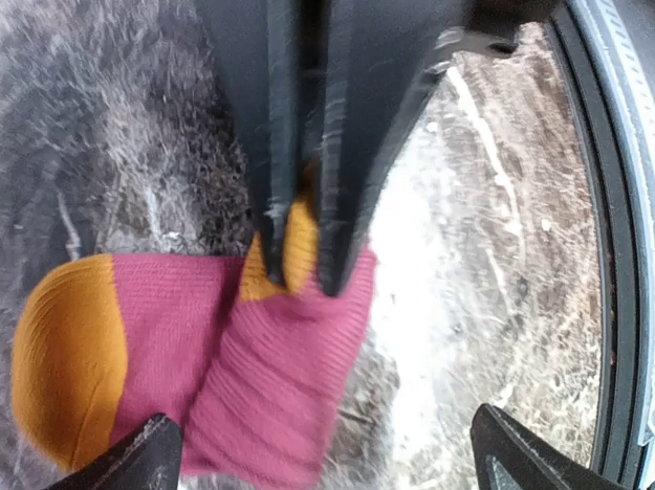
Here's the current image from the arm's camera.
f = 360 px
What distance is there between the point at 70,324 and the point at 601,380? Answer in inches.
9.5

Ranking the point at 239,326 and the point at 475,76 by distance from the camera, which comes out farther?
point at 475,76

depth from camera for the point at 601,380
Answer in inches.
5.9

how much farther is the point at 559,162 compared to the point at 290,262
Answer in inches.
2.9

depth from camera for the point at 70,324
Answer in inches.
3.3

